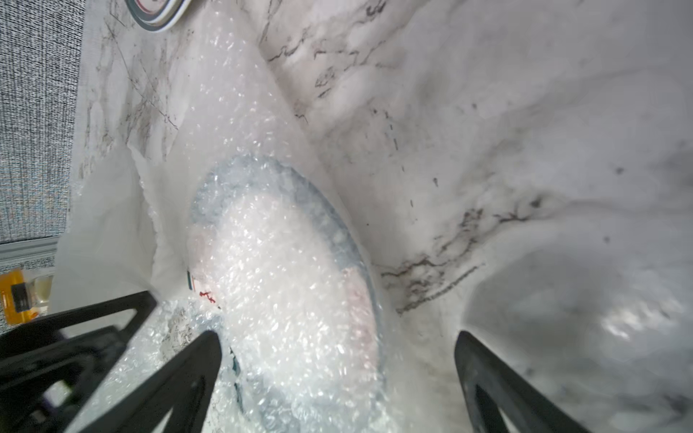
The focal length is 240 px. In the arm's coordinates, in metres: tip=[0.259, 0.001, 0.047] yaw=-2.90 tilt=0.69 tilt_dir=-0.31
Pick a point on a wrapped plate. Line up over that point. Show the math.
Wrapped plate: pixel (284, 281)
Going straight down, the gripper lands at: (376, 314)
Error right in the picture ~ -0.056 m
Error up in the picture ~ 0.006 m
Picture right, in the arm's axes = (cos(yaw), sin(yaw)) = (cos(-2.90), sin(-2.90)) = (-0.971, -0.239)
Picture up, in the arm's axes = (-sin(yaw), cos(yaw)) = (0.239, -0.971)
Move = error right * picture right + error up * picture up = -0.056 * (-0.971, -0.239) + 0.006 * (0.239, -0.971) = (0.056, 0.008) m
Goal = tip + move = (0.259, 0.001) + (0.056, 0.008) = (0.315, 0.009) m
Distance to move = sqrt(0.056**2 + 0.008**2) = 0.057 m
Already lined up (within 0.02 m)? 0.057 >= 0.02, so no
